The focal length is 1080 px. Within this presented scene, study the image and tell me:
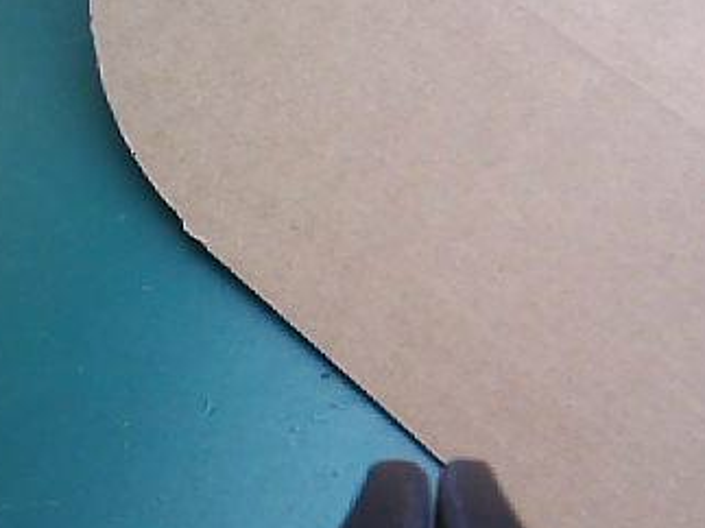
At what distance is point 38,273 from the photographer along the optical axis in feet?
0.91

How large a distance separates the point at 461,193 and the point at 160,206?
0.08m

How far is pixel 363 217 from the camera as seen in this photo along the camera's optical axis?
27.7 cm

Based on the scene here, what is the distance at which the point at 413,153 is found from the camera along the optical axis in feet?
0.91

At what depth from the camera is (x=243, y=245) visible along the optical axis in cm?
27.8

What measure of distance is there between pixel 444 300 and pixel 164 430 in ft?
0.24

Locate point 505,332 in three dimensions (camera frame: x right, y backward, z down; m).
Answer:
(0.037, -0.257, 0.017)

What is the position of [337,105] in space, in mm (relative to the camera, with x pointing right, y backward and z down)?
(-4, -286, -42)

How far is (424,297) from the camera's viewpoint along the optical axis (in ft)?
0.88

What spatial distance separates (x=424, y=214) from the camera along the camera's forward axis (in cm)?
27.2

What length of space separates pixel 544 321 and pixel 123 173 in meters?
0.12

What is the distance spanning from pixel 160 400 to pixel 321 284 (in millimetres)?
48

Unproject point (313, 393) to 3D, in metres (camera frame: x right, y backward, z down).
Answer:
(-0.009, -0.257, 0.031)

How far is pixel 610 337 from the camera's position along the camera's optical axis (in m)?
0.25

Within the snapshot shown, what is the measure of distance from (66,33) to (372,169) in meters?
0.10

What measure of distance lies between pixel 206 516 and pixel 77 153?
107 mm

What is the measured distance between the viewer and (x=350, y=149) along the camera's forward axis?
0.28 m

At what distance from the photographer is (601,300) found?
257 mm
